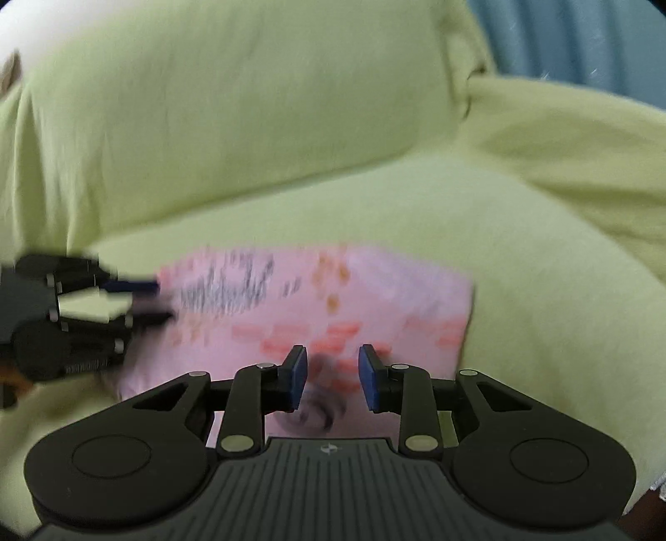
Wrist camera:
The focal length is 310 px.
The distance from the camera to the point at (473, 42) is 404mm.
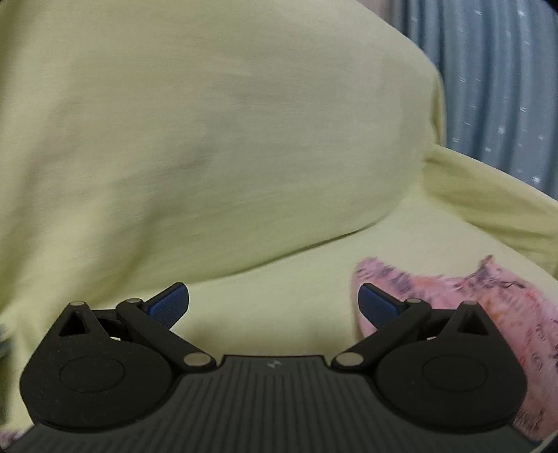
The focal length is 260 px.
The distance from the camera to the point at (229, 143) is 226mm.
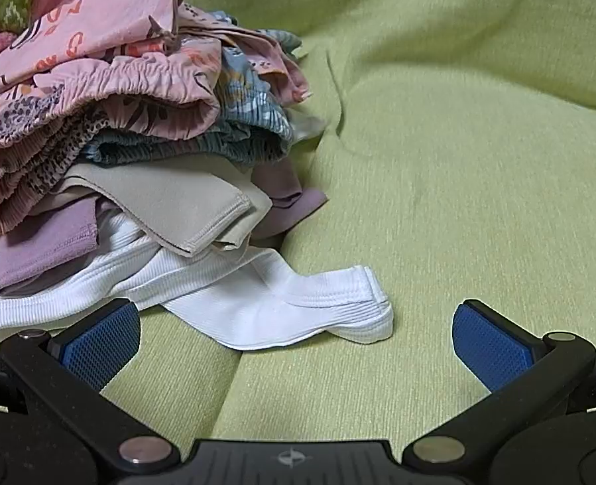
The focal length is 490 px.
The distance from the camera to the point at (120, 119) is 240mm.
